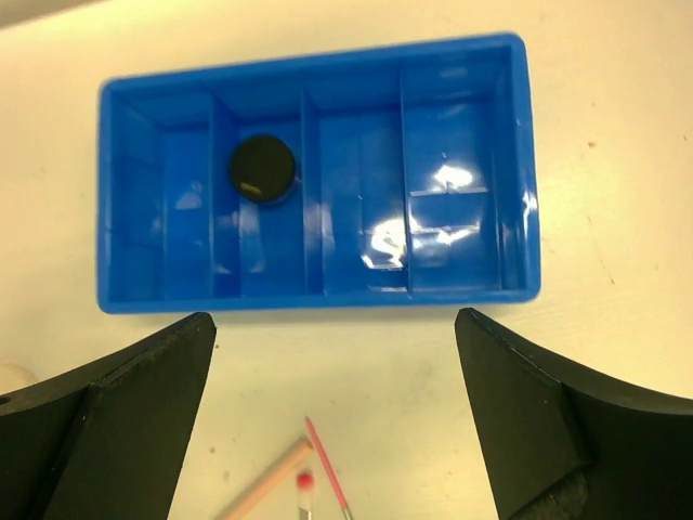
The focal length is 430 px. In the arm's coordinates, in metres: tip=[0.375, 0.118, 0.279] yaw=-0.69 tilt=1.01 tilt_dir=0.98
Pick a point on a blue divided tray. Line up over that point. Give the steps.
Blue divided tray: at (409, 210)
Where the gripper would land: (390, 318)
Error right in the image ≈ 0.021 m
Error up in the image ≈ 0.097 m
Image right, in the arm's axes = (cos(yaw), sin(yaw)) = (cos(-0.69), sin(-0.69)) = (0.771, -0.637)
Image up, in the arm's axes = (-sin(yaw), cos(yaw)) = (0.637, 0.771)
Move = error right · image right + error up · image up = 0.021 · (0.771, -0.637) + 0.097 · (0.637, 0.771) = (0.078, 0.061) m
New position = tip + move = (0.375, 0.118) + (0.078, 0.061) = (0.453, 0.179) m
Distance to move = √(0.078² + 0.061²) = 0.099 m
Lined up already (within 0.02 m)? 0.099 ≥ 0.02, so no
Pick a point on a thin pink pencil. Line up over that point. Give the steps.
Thin pink pencil: at (309, 423)
Where the gripper would land: (390, 318)
Error right in the image ≈ -0.078 m
Error up in the image ≈ -0.096 m
Image right, in the arm's axes = (cos(yaw), sin(yaw)) = (cos(-0.69), sin(-0.69)) = (0.771, -0.637)
Image up, in the arm's axes = (-sin(yaw), cos(yaw)) = (0.637, 0.771)
Move = error right · image right + error up · image up = -0.078 · (0.771, -0.637) + (-0.096) · (0.637, 0.771) = (-0.121, -0.024) m
New position = tip + move = (0.375, 0.118) + (-0.121, -0.024) = (0.254, 0.094) m
Distance to move = √((-0.121)² + (-0.024)²) = 0.123 m
Lined up already (within 0.02 m)? 0.123 ≥ 0.02, so no
